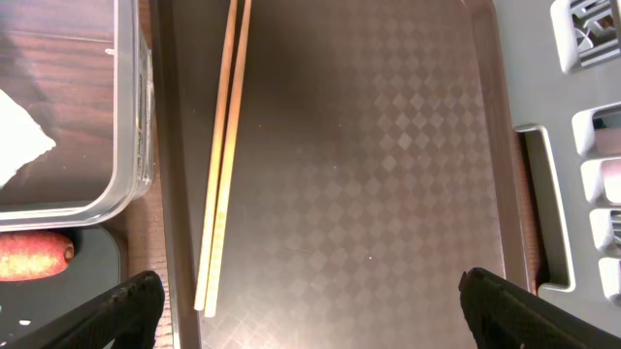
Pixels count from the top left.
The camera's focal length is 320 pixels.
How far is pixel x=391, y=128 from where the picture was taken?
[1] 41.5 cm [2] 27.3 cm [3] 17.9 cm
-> 2
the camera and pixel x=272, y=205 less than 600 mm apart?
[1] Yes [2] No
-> 1
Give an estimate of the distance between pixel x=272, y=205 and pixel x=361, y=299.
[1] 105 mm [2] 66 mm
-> 1
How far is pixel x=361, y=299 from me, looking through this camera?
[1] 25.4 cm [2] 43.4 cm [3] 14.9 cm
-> 1
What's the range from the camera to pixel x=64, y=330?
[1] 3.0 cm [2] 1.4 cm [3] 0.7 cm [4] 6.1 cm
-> 4
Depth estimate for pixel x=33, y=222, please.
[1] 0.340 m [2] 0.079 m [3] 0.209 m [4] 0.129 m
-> 4
